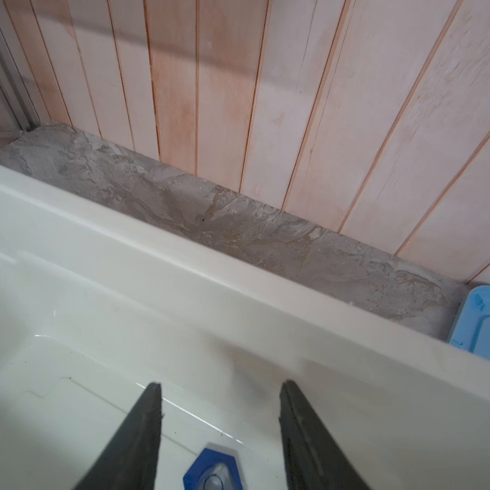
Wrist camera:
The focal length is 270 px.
Q1. gripper to the vessel seen at (212, 469) move?? left right up down fwd back
A1. 0.4 centimetres left; 13.8 centimetres down; 4.4 centimetres forward

Q2. Tell me how much farther the gripper must advance to line up with the white bin seen at (143, 263).
A2. 4.1 centimetres

Q3. Check: the white bin seen at (143, 263) lies to the left of the end effector? Yes or no?
A3. yes

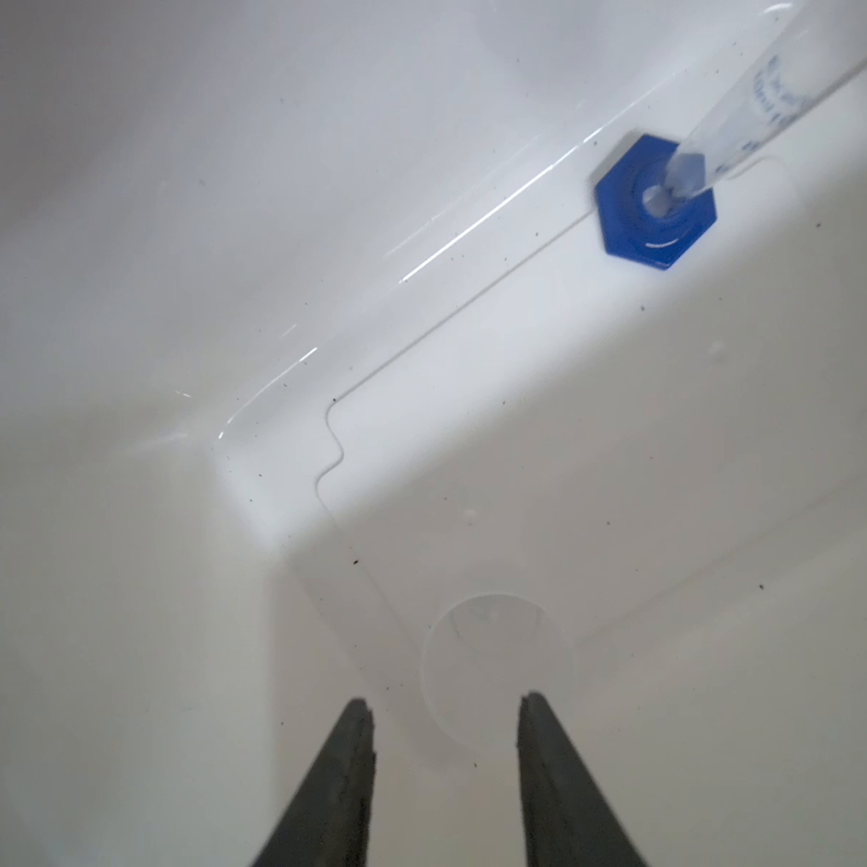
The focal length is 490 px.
Q4. gripper to the white bin seen at (441, 248) move?? left right up down fwd back
A4. 0.1 centimetres right; 6.8 centimetres up; 13.5 centimetres forward

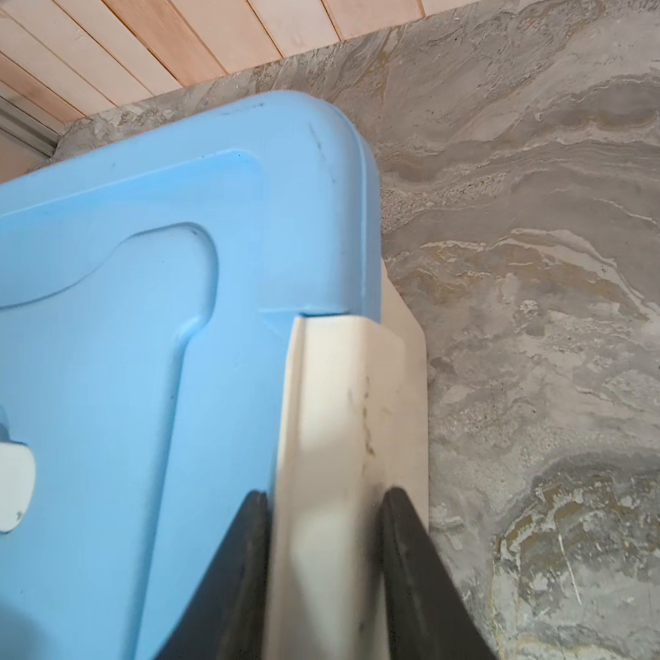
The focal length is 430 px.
Q5. gripper to the latch seen at (337, 411) move?? left right up down fwd back
A5. 0.4 centimetres right; 2.3 centimetres up; 0.5 centimetres forward

